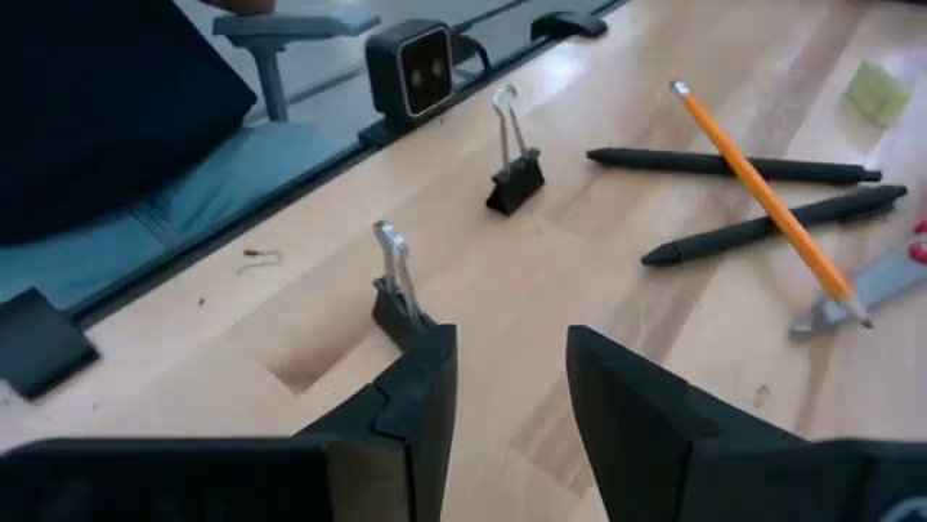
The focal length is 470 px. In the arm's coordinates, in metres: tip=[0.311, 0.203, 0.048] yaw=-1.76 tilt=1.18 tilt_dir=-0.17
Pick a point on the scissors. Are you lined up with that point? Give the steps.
Scissors: pixel (887, 277)
Spot straight below the gripper: (506, 450)
Offset right in the picture ≈ 0.157 m
Offset up in the picture ≈ 0.067 m
Picture right, in the arm's axes = (cos(yaw), sin(yaw)) = (cos(-1.76), sin(-1.76)) = (-0.188, -0.982)
Picture up, in the arm's axes = (-sin(yaw), cos(yaw)) = (0.982, -0.188)
Move = offset right × picture right + offset up × picture up = 0.157 × (-0.188, -0.982) + 0.067 × (0.982, -0.188) = (0.036, -0.167) m
Target = tip + move = (0.311, 0.203) + (0.036, -0.167) = (0.347, 0.036) m
Length of the move = √(0.036² + (-0.167)²) = 0.171 m
Lined up (within 0.02 m)? 0.171 ≥ 0.02, so no
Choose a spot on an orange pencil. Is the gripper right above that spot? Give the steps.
Orange pencil: pixel (829, 274)
Spot straight below the gripper: (506, 450)
Offset right in the picture ≈ 0.126 m
Offset up in the picture ≈ 0.061 m
Picture right, in the arm's axes = (cos(yaw), sin(yaw)) = (cos(-1.76), sin(-1.76)) = (-0.188, -0.982)
Picture up, in the arm's axes = (-sin(yaw), cos(yaw)) = (0.982, -0.188)
Move = offset right × picture right + offset up × picture up = 0.126 × (-0.188, -0.982) + 0.061 × (0.982, -0.188) = (0.036, -0.135) m
Target = tip + move = (0.311, 0.203) + (0.036, -0.135) = (0.347, 0.068) m
Length of the move = √(0.036² + (-0.135)²) = 0.140 m
Lined up (within 0.02 m)? 0.140 ≥ 0.02, so no
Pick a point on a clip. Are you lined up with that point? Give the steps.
Clip: pixel (519, 179)
Spot straight below the gripper: (506, 450)
Offset right in the picture ≈ 0.013 m
Offset up in the picture ≈ 0.126 m
Picture right, in the arm's axes = (cos(yaw), sin(yaw)) = (cos(-1.76), sin(-1.76)) = (-0.188, -0.982)
Picture up, in the arm's axes = (-sin(yaw), cos(yaw)) = (0.982, -0.188)
Move = offset right × picture right + offset up × picture up = 0.013 × (-0.188, -0.982) + 0.126 × (0.982, -0.188) = (0.121, -0.036) m
Target = tip + move = (0.311, 0.203) + (0.121, -0.036) = (0.432, 0.167) m
Length of the move = √(0.121² + (-0.036)²) = 0.126 m
Lined up (within 0.02 m)? 0.126 ≥ 0.02, so no
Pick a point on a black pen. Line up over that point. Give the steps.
Black pen: pixel (871, 202)
Spot straight below the gripper: (506, 450)
Offset right in the picture ≈ 0.178 m
Offset up in the picture ≈ 0.113 m
Picture right, in the arm's axes = (cos(yaw), sin(yaw)) = (cos(-1.76), sin(-1.76)) = (-0.188, -0.982)
Picture up, in the arm's axes = (-sin(yaw), cos(yaw)) = (0.982, -0.188)
Move = offset right × picture right + offset up × picture up = 0.178 × (-0.188, -0.982) + 0.113 × (0.982, -0.188) = (0.078, -0.196) m
Target = tip + move = (0.311, 0.203) + (0.078, -0.196) = (0.389, 0.007) m
Length of the move = √(0.078² + (-0.196)²) = 0.211 m
Already lined up (within 0.02 m)? 0.211 ≥ 0.02, so no
